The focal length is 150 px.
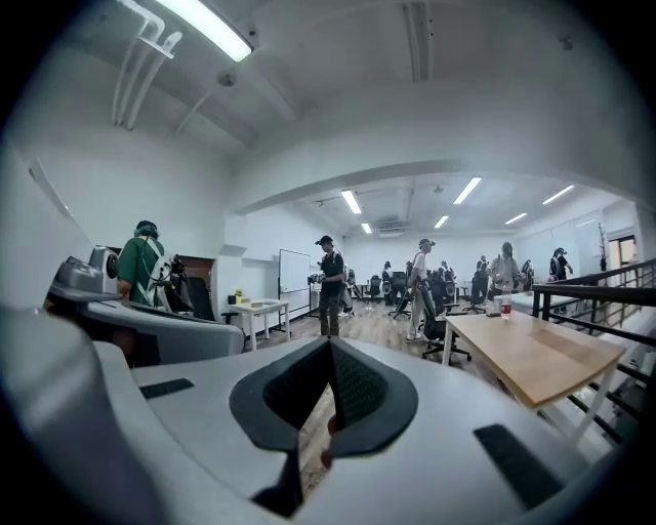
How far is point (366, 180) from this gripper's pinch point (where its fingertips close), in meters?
1.688

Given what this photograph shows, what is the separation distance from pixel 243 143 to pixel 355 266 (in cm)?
540.6

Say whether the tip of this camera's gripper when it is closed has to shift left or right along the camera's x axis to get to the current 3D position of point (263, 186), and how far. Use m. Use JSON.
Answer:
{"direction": "left", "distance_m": 0.859}

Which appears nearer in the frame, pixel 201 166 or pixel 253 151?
pixel 201 166

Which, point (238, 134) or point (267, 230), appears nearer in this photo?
point (238, 134)

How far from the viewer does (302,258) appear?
3.862 metres

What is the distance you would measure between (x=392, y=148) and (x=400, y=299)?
135.40 inches

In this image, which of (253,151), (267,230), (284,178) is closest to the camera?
(284,178)

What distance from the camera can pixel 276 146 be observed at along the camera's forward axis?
5.839 feet

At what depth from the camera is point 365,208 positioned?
15.916 feet

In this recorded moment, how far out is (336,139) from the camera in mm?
1453

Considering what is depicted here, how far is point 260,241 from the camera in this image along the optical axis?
2.800 metres

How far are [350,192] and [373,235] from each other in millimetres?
3337

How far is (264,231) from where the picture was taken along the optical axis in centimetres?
290.3

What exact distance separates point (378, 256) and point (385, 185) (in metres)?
3.096

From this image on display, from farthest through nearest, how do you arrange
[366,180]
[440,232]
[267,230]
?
[440,232] > [267,230] > [366,180]

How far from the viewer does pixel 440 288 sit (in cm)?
258.1

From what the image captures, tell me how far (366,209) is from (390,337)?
12.854 ft

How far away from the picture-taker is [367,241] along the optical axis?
6154mm

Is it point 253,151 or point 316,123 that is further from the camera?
point 253,151

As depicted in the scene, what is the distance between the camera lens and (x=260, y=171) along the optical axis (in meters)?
1.857

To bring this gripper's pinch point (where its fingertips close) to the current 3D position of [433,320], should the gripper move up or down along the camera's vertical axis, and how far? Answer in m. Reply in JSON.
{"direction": "down", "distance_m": 0.708}

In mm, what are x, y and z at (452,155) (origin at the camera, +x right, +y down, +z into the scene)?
(1100, -953, 1009)

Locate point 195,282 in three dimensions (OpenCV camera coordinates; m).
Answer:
(-1.395, 0.221, 1.291)

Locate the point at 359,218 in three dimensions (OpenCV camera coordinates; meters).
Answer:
(1.079, -1.575, 5.598)

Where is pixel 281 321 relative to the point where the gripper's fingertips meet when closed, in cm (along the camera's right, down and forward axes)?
(-105.7, 126.0, 304.7)

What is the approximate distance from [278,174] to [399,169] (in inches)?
55.04
